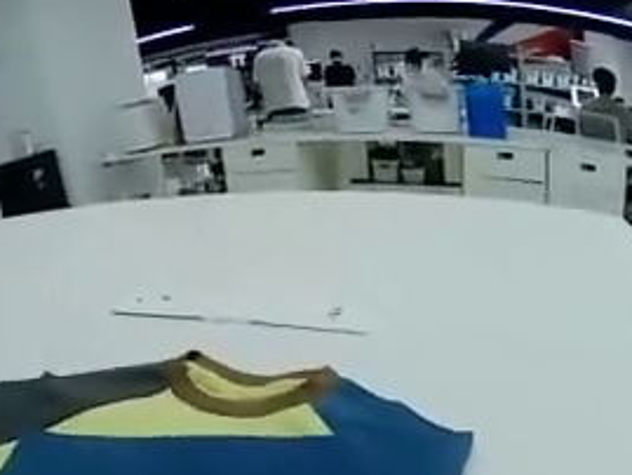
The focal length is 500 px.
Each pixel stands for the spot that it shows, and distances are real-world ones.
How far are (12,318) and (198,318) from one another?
0.871ft

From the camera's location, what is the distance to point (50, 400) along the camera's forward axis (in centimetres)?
34.9

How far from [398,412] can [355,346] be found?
0.106 metres

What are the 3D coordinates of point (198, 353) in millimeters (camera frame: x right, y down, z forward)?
(-101, 101, 412)

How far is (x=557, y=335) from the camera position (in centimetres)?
43.9

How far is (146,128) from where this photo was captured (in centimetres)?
267.2

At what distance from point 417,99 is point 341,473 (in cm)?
224.9

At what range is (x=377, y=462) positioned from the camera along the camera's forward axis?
11.01 inches

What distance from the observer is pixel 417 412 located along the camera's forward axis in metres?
0.333

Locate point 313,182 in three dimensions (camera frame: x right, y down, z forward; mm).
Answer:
(-4, -291, 2621)

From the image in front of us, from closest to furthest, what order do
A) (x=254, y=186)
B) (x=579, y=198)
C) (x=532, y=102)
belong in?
(x=579, y=198) → (x=254, y=186) → (x=532, y=102)

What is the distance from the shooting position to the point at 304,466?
27.8 centimetres

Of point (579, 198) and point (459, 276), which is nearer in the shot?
point (459, 276)

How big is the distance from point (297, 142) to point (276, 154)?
0.122 m

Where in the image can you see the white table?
(623,389)

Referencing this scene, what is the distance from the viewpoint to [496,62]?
17.363 ft

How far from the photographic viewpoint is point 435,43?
6103mm

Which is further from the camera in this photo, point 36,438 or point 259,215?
point 259,215
